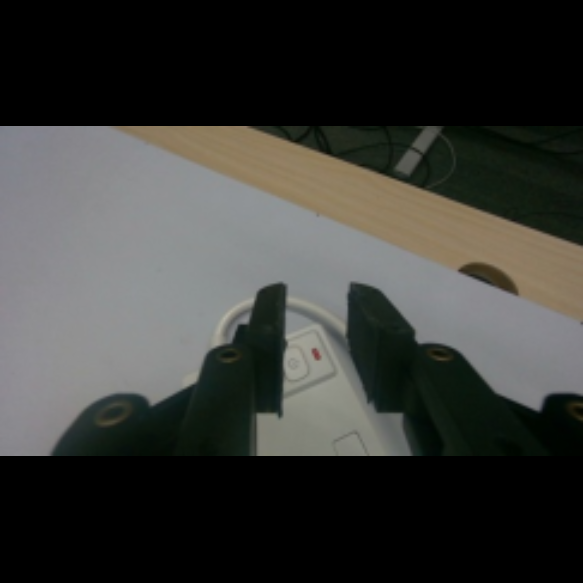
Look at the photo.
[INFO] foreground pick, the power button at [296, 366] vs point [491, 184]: The power button at [296, 366]
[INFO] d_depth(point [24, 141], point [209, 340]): 11 cm
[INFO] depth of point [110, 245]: 24 cm
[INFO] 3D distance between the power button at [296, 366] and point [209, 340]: 7 cm
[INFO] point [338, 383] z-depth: 16 cm
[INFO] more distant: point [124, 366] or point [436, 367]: Point [124, 366]
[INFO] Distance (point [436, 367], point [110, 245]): 25 cm
